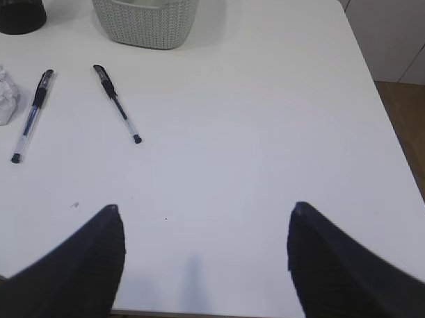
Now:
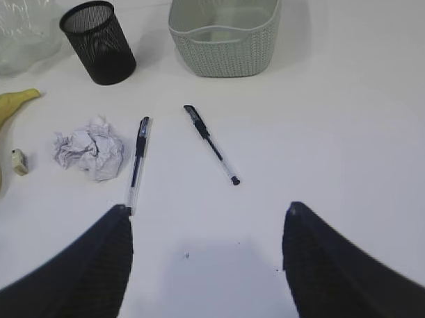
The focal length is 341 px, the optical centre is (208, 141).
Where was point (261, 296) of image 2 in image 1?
[146, 241]
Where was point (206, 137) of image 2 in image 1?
[113, 96]
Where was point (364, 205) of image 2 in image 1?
[250, 168]
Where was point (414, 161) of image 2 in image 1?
[295, 137]
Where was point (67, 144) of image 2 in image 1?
out of view
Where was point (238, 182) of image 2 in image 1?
[140, 140]
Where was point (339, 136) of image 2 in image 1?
[237, 111]
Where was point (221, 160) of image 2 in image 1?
[125, 119]
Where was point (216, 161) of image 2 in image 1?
[120, 119]
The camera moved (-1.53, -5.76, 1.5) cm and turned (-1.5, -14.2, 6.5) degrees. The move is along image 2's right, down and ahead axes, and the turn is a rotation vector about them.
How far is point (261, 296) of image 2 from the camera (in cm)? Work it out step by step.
In image 1: (146, 241)
Lens distortion: small
Without the rotation = (146, 241) rotated by (1.5, 14.2, -6.5) degrees = (242, 232)
Shift in y = 232 - 296 = -64 px
Pixels from centre = 232 - 141 = 91 px
Depth = (focal length * move down - pixels from centre * move ahead) / shift = (341 * (-5.76) - 91 * 1.5) / (-64) = (-1964.16 - 136.5) / (-64) = -2100.66 / (-64) = 32.8 cm
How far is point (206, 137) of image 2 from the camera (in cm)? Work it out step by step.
In image 1: (113, 96)
Lens distortion: small
Without the rotation = (113, 96) rotated by (1.5, 14.2, -6.5) degrees = (195, 95)
Shift in y = 95 - 137 = -42 px
Pixels from centre = 95 - 141 = -46 px
Depth = (focal length * move down - pixels from centre * move ahead) / shift = (341 * (-5.76) - (-46) * 1.5) / (-42) = (-1964.16 - (-69)) / (-42) = -1895.16 / (-42) = 45.1 cm
